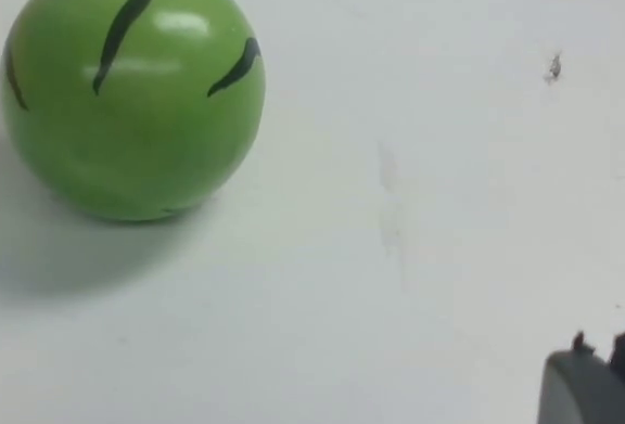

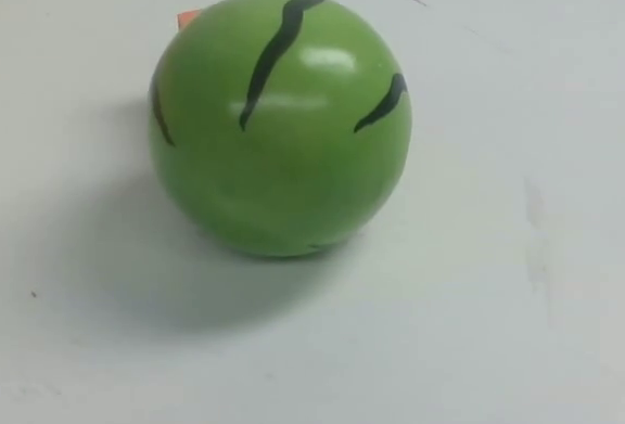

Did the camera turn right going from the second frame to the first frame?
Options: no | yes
yes

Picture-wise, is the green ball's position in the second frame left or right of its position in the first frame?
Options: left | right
right

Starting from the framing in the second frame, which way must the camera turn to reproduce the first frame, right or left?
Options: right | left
right

